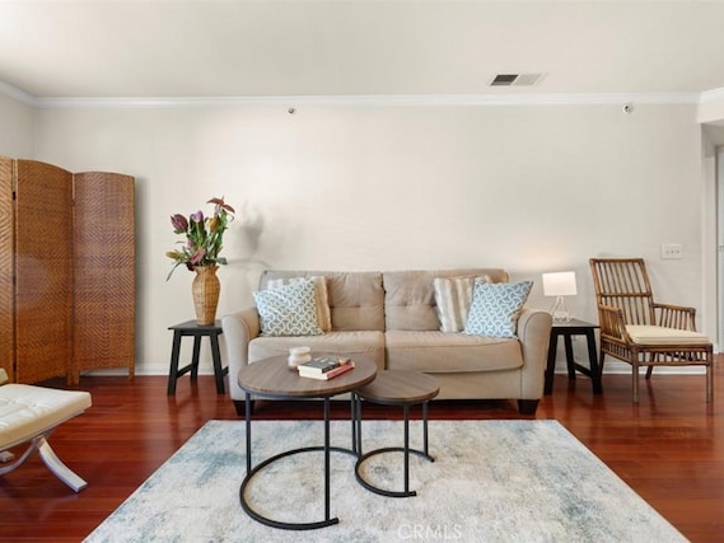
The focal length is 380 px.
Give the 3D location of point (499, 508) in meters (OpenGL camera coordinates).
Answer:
(0.55, -0.95, -1.49)

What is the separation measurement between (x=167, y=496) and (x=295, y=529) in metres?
0.63

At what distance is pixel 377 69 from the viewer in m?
2.93

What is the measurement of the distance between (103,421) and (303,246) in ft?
6.36

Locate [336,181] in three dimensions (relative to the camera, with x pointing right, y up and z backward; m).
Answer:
(-0.23, 0.84, -3.49)

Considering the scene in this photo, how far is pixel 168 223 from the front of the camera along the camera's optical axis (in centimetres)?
355

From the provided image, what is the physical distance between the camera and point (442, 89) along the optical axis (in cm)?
325

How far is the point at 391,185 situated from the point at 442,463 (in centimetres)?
240

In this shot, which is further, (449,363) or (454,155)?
(454,155)

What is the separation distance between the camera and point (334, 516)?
1.45 m

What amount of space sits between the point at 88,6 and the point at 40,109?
1878 mm

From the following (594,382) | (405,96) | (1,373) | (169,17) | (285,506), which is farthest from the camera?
(405,96)

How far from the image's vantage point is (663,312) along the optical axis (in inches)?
126

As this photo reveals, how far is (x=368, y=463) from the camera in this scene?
184 centimetres

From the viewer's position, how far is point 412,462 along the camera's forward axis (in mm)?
1847

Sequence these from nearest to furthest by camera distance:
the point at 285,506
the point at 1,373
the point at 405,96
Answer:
the point at 285,506 → the point at 1,373 → the point at 405,96

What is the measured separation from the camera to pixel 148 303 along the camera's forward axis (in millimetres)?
3546

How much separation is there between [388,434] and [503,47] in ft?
8.78

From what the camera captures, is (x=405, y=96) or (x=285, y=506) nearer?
(x=285, y=506)

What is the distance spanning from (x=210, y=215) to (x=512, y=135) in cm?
287

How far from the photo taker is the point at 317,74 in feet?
9.93

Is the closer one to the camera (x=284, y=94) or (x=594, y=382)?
(x=594, y=382)

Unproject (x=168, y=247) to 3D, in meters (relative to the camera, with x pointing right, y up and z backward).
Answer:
(-1.78, 0.23, -3.55)
